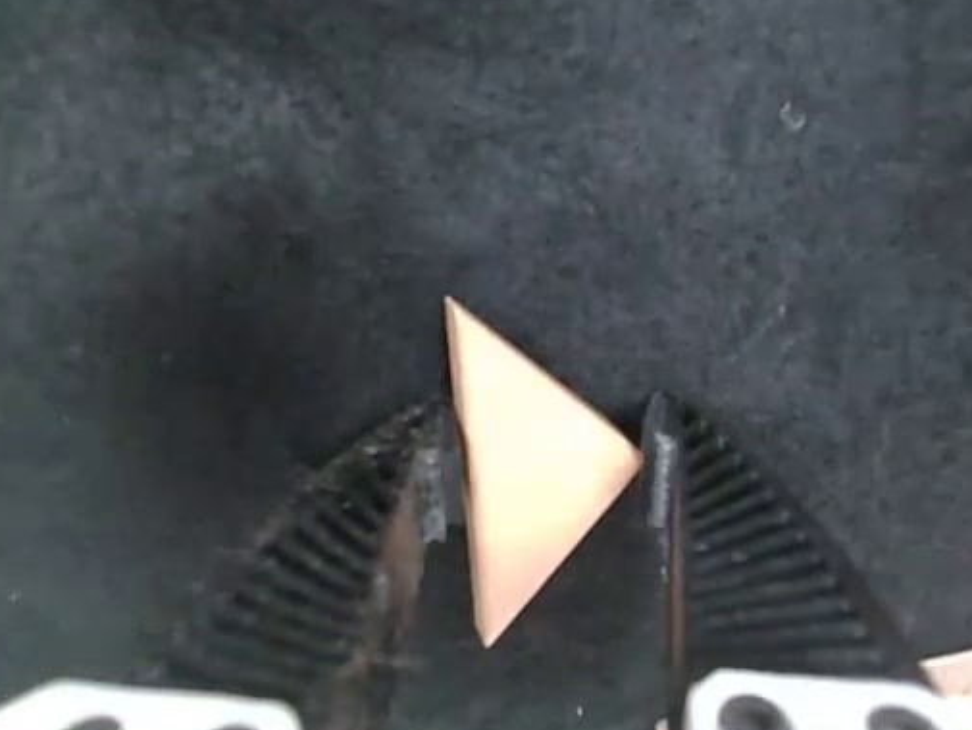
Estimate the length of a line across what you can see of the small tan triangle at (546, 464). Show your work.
True size ≈ 2.4 cm
Edges: (468, 472), (639, 456)
Size in the image = √((639 - 468)² + (472 - 456)²) = 172 px
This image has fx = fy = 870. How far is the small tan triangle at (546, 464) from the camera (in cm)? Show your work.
Distance from the camera = focal length · true size / size in the image = 870 · 2.4 / 172 = 12.1 cm
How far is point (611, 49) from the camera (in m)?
0.105
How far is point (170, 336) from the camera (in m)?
0.124
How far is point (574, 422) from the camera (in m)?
0.122
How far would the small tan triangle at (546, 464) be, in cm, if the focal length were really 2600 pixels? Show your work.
Distance from the camera = focal length · true size / size in the image = 2600 · 2.4 / 172 = 36.3 cm
